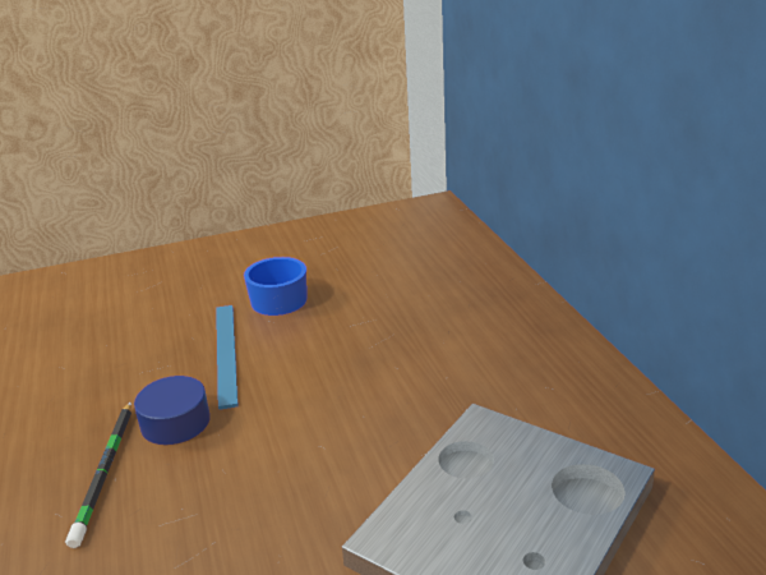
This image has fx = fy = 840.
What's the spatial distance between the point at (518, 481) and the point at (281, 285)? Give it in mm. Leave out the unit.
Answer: 284
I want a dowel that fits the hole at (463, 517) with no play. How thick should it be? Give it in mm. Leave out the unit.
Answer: 11
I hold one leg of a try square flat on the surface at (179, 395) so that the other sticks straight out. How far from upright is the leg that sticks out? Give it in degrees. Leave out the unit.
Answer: 0
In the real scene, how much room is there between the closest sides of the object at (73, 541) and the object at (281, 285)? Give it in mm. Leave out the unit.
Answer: 147
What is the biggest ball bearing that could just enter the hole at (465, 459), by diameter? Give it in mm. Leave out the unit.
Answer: 35
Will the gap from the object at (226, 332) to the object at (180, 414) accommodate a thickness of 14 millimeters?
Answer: No
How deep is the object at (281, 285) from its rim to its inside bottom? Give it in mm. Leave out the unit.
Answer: 25
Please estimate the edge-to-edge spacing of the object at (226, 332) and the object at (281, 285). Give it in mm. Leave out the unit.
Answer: 16
